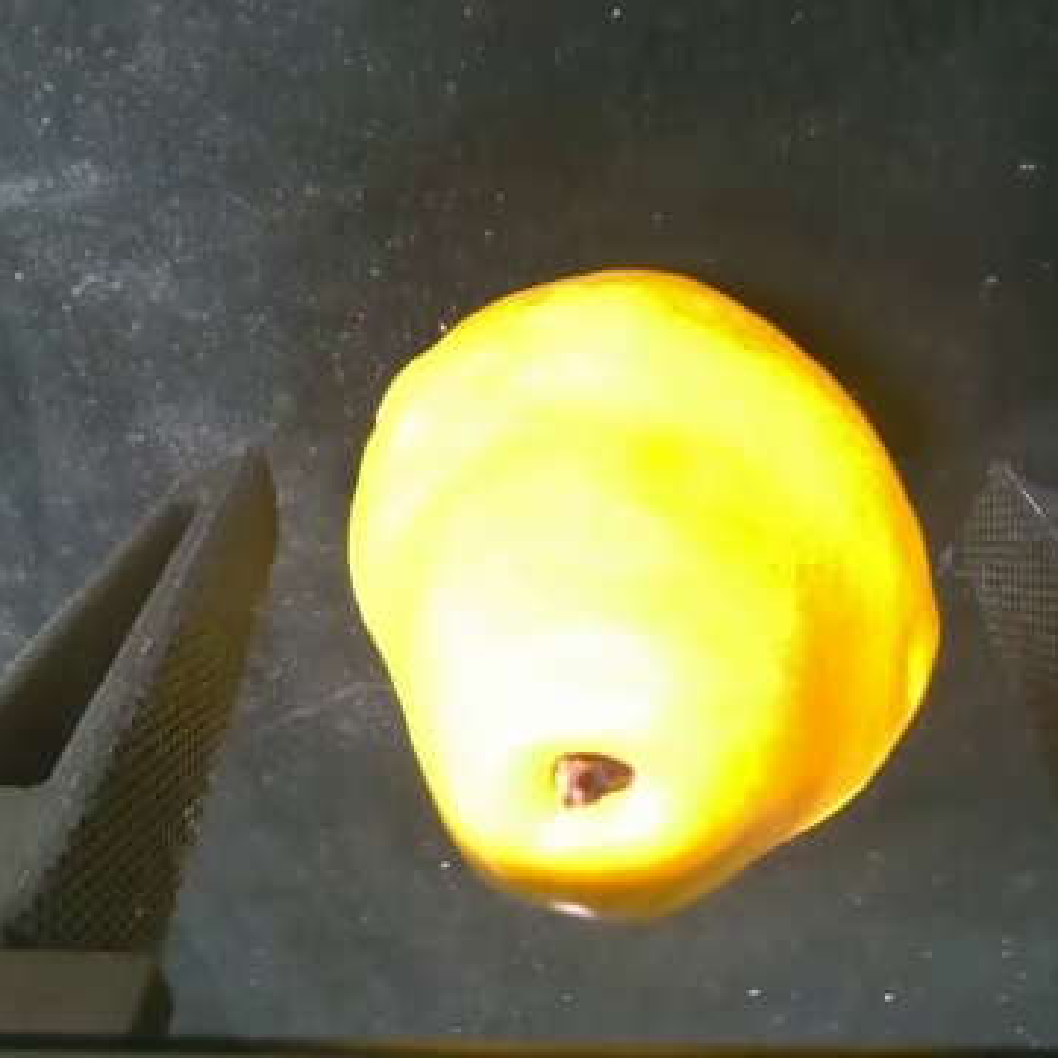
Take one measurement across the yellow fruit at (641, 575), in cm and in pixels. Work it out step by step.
True span ≈ 6.4 cm
Endpoints: (528, 292), (754, 857)
Span in the image = √((754 - 528)² + (857 - 292)²) = 609 px
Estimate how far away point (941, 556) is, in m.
0.138
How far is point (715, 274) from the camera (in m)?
0.121
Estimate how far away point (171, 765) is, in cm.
9.1
